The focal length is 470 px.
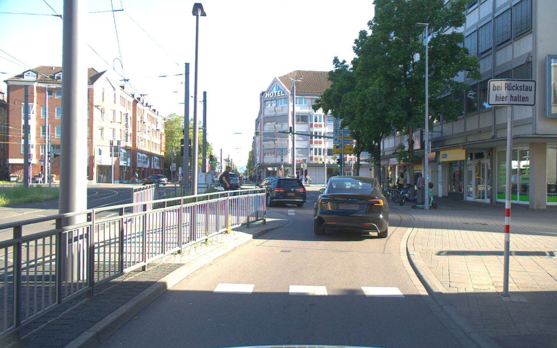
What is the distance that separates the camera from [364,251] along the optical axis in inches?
378

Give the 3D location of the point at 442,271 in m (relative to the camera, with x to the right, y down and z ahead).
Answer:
(2.57, 1.54, 7.54)

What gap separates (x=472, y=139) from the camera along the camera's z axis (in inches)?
1142

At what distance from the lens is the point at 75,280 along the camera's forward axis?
15.9ft

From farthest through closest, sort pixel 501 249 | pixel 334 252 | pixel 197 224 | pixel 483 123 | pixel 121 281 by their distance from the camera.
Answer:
pixel 483 123, pixel 501 249, pixel 334 252, pixel 197 224, pixel 121 281

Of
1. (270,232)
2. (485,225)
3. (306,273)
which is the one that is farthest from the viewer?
(485,225)

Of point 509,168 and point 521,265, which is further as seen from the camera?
point 509,168

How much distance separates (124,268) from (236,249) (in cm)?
301

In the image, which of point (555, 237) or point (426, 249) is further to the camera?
point (555, 237)

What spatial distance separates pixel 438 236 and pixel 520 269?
418 cm

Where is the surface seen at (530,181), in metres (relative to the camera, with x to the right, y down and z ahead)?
(11.96, 0.50, 22.61)

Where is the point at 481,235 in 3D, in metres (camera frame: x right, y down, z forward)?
(5.25, 1.62, 12.41)

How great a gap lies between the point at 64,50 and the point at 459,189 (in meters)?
31.2

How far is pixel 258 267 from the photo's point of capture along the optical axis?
7.71 meters

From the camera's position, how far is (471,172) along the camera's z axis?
2957 centimetres

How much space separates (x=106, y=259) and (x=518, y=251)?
807 cm

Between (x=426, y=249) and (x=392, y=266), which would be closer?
(x=392, y=266)

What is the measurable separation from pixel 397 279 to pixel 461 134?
25487 mm

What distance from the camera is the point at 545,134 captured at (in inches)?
880

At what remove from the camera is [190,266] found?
717cm

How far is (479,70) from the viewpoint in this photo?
27.9 meters

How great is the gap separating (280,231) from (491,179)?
18.1 metres

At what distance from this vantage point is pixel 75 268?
479 cm
